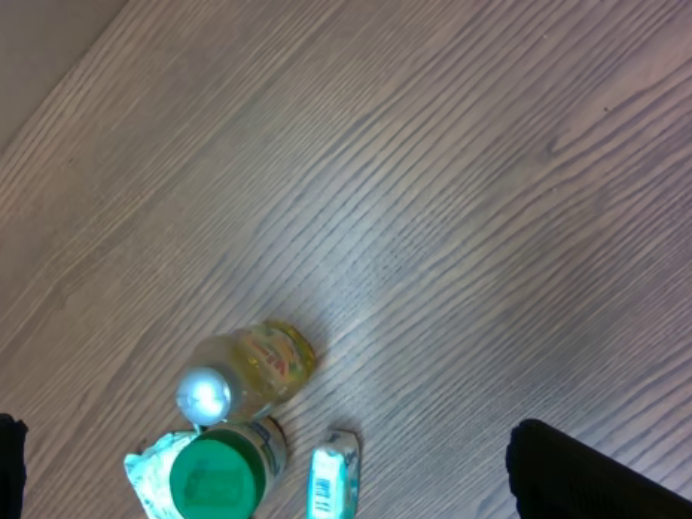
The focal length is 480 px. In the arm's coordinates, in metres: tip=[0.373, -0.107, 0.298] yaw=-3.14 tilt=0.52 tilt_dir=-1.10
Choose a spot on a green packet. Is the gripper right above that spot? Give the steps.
Green packet: pixel (334, 469)
Going straight down, the gripper lands at: (376, 321)
Gap right in the picture: about -0.026 m
Gap up in the picture: about -0.102 m
Picture right, in the arm's axes = (cos(yaw), sin(yaw)) = (cos(-3.14), sin(-3.14)) = (-1.000, -0.002)
Picture up, in the arm's axes = (-sin(yaw), cos(yaw)) = (0.002, -1.000)
Move = gap right * picture right + gap up * picture up = -0.026 * (-1.000, -0.002) + (-0.102) * (0.002, -1.000) = (0.026, 0.102) m
Goal = tip + move = (0.373, -0.107) + (0.026, 0.102) = (0.399, -0.005) m
Distance to move = sqrt(0.026^2 + 0.102^2) = 0.105 m
Lined up (within 0.02 m)? 0.105 >= 0.02, so no
